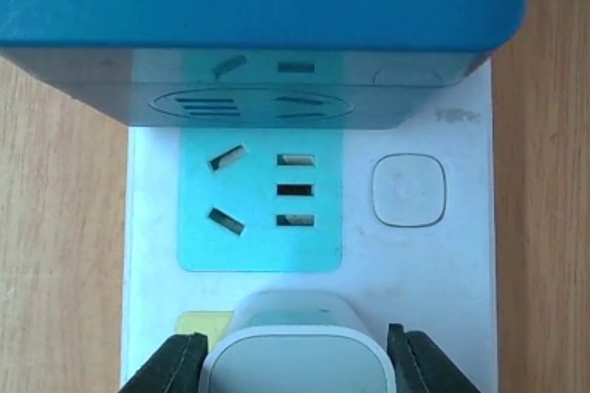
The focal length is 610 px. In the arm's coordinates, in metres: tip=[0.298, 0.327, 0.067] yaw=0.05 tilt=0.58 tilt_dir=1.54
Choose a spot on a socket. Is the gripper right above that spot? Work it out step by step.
Socket: at (259, 191)
Going straight down, the gripper lands at: (295, 364)
Offset right in the picture ≈ -0.006 m
Offset up in the picture ≈ 0.028 m
Picture right, in the arm's axes = (cos(yaw), sin(yaw)) = (cos(0.05), sin(0.05)) = (0.999, 0.050)
Picture up, in the arm's axes = (-sin(yaw), cos(yaw)) = (-0.050, 0.999)
Move = offset right × picture right + offset up × picture up = -0.006 × (0.999, 0.050) + 0.028 × (-0.050, 0.999) = (-0.007, 0.028) m
Goal = tip + move = (0.298, 0.327) + (-0.007, 0.028) = (0.291, 0.355) m
Distance to move = √((-0.007)² + 0.028²) = 0.029 m
Lined up (within 0.02 m)? 0.029 ≥ 0.02, so no
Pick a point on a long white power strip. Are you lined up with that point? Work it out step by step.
Long white power strip: at (417, 223)
Going straight down, the gripper lands at: (295, 364)
Offset right in the picture ≈ 0.027 m
Offset up in the picture ≈ 0.022 m
Picture right, in the arm's axes = (cos(yaw), sin(yaw)) = (cos(0.05), sin(0.05)) = (0.999, 0.050)
Picture up, in the arm's axes = (-sin(yaw), cos(yaw)) = (-0.050, 0.999)
Move = offset right × picture right + offset up × picture up = 0.027 × (0.999, 0.050) + 0.022 × (-0.050, 0.999) = (0.026, 0.023) m
Goal = tip + move = (0.298, 0.327) + (0.026, 0.023) = (0.324, 0.350) m
Distance to move = √(0.026² + 0.023²) = 0.035 m
Lined up (within 0.02 m)? 0.035 ≥ 0.02, so no
